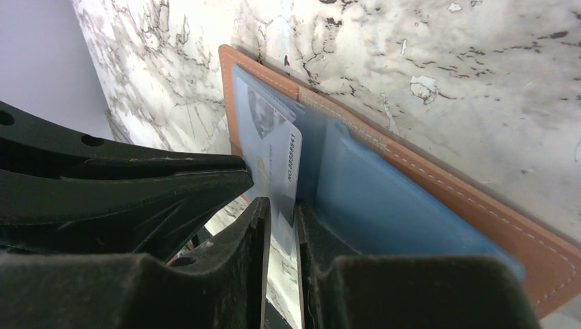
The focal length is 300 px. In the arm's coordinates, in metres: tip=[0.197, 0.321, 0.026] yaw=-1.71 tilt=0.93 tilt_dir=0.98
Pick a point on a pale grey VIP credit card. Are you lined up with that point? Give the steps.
Pale grey VIP credit card: pixel (271, 137)
Where the gripper would land, going straight down: (286, 201)
Offset right in the image ≈ -0.009 m
Offset up in the image ≈ 0.033 m
Image right, in the arm's axes = (cos(yaw), sin(yaw)) = (cos(-1.71), sin(-1.71)) = (-0.139, -0.990)
Image up, in the arm's axes = (-sin(yaw), cos(yaw)) = (0.990, -0.139)
Move = offset right × image right + offset up × image up = -0.009 × (-0.139, -0.990) + 0.033 × (0.990, -0.139) = (0.034, 0.004) m
New position = tip + move = (0.197, 0.321) + (0.034, 0.004) = (0.231, 0.325) m
Length of the move = √(0.034² + 0.004²) = 0.034 m
Lined up (within 0.02 m)? 0.034 ≥ 0.02, so no
